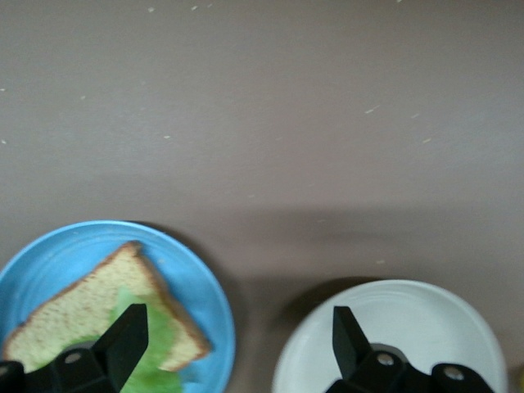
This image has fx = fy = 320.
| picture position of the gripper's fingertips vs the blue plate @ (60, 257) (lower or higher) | Lower |
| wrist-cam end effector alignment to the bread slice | Left: 5.5 in, then down: 1.8 in |
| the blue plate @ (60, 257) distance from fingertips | 7.3 in |
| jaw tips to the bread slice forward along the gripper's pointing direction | 3.4 in |
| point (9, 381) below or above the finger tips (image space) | Below |
